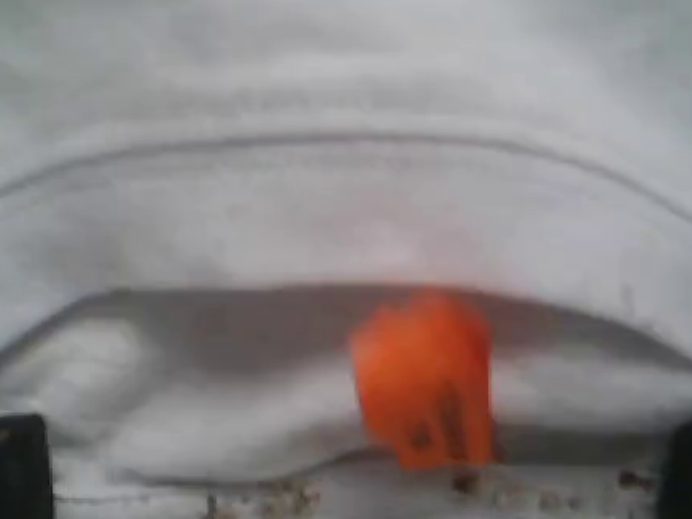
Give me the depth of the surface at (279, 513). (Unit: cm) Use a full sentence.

The distance between the lens and the surface at (279, 513) is 12.1 cm.

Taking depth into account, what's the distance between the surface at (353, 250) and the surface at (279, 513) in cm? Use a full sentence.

The 3D distance between the surface at (353, 250) and the surface at (279, 513) comes to 4.8 cm.

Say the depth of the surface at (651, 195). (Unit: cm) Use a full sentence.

The distance from the camera to the surface at (651, 195) is 9.5 cm.

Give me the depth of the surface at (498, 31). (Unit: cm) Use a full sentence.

The range from the camera to the surface at (498, 31) is 9.7 cm.

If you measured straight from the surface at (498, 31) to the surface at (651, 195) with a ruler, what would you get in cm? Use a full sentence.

The estimated distance from the surface at (651, 195) to the surface at (498, 31) is 2.7 cm.

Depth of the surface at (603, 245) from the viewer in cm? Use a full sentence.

In this image, the depth of the surface at (603, 245) is roughly 9.5 cm.

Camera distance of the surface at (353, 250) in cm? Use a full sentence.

The surface at (353, 250) lies at roughly 9.7 cm from the camera.

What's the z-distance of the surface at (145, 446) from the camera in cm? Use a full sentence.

In camera coordinates, the surface at (145, 446) has a depth of 11.4 cm.

